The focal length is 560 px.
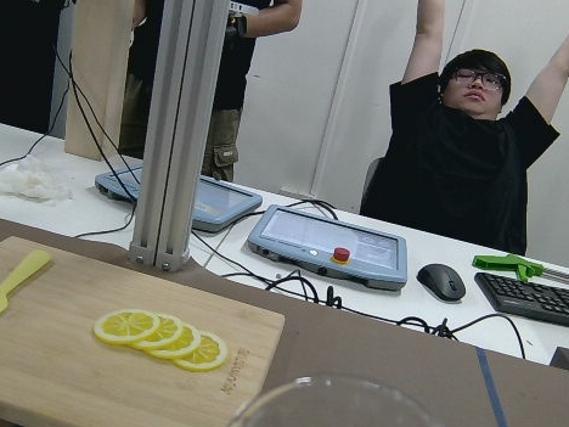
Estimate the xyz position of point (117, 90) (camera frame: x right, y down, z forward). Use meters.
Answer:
(-0.391, -0.287, 1.315)

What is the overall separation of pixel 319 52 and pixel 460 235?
127.1 centimetres

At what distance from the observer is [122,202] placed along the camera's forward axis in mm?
1117

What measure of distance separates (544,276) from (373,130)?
4.579 ft

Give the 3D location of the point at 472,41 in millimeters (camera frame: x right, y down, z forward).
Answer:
(778, -710, 2342)

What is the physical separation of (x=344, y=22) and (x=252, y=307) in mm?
2013

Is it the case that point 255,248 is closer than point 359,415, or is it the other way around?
point 359,415

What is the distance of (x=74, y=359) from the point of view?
46.9cm

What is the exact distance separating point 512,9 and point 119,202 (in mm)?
1891

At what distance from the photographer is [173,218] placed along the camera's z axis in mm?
648

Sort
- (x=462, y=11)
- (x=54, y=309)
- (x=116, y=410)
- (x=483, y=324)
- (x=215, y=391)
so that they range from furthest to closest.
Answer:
(x=462, y=11)
(x=483, y=324)
(x=54, y=309)
(x=215, y=391)
(x=116, y=410)

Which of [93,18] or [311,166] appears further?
[311,166]

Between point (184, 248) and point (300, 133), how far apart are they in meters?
1.94

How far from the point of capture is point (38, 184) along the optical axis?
1.05m

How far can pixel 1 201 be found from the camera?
1.01m

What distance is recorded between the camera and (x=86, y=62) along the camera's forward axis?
1.26 m

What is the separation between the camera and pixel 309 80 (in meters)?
2.48

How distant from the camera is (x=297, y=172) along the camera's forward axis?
2.61m

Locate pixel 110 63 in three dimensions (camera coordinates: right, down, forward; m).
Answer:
(-0.390, -0.334, 1.258)

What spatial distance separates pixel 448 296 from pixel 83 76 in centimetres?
91.2

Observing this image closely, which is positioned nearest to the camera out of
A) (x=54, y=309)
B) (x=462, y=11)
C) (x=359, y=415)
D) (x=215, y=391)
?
(x=359, y=415)

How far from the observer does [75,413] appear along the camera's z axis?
0.41 metres

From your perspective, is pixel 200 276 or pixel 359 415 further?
pixel 200 276
